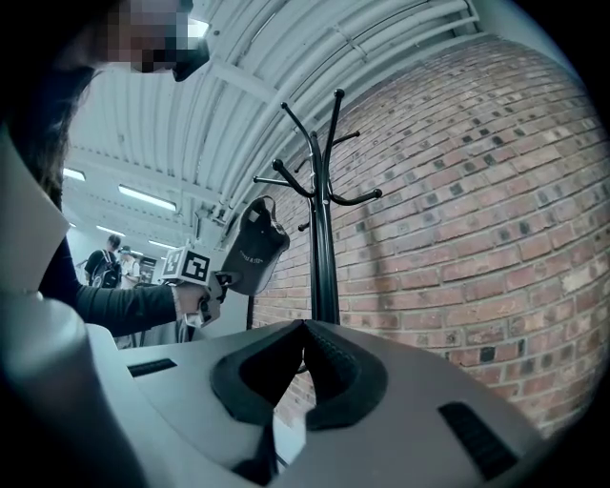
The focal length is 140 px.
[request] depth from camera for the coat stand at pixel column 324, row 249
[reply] 26.1 cm.
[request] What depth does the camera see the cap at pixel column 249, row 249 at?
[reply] 40.5 cm.
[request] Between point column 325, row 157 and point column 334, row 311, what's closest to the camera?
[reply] Point column 334, row 311.
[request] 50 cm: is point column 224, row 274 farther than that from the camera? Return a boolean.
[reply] False
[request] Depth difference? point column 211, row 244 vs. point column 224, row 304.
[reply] 248.1 cm.
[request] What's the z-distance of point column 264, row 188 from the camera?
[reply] 177.1 cm.
